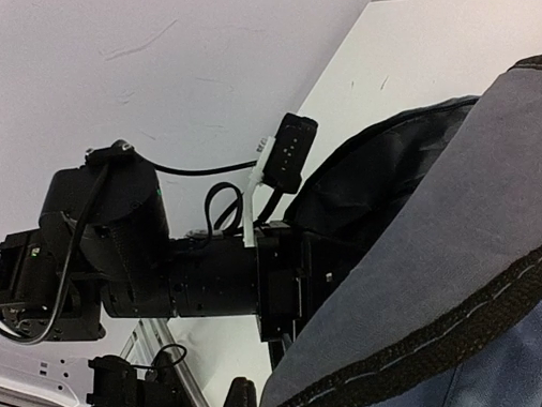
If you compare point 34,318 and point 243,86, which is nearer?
point 34,318

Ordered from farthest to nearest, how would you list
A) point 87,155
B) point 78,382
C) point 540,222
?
point 78,382 → point 87,155 → point 540,222

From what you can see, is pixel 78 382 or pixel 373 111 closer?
pixel 78 382

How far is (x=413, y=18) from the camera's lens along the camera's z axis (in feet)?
1.653

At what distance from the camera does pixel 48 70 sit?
1.400ft

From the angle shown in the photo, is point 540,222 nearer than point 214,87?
Yes

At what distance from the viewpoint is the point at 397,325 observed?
0.102 metres

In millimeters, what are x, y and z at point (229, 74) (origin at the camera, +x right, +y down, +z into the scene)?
(-66, -204, 559)

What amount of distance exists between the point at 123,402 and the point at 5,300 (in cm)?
27.8

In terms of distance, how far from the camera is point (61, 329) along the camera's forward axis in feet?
0.703

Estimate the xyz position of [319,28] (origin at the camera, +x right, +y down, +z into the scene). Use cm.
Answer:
(8.6, -31.2, 60.5)

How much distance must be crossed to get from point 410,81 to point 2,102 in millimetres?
563

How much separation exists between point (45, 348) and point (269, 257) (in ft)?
1.126

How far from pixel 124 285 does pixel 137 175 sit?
0.245 feet

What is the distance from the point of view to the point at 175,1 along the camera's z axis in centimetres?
47.9

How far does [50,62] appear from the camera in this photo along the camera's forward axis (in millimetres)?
425

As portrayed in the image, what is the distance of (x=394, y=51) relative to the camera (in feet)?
1.657

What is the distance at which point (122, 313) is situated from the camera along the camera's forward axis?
22.8 centimetres

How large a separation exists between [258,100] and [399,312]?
0.536 metres

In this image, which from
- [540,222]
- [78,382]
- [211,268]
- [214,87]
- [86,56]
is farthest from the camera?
[214,87]

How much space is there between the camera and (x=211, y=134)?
1.896 feet

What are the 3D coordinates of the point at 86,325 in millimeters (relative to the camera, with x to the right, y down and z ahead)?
(-122, 80, 214)

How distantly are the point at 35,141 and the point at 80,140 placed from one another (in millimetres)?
69
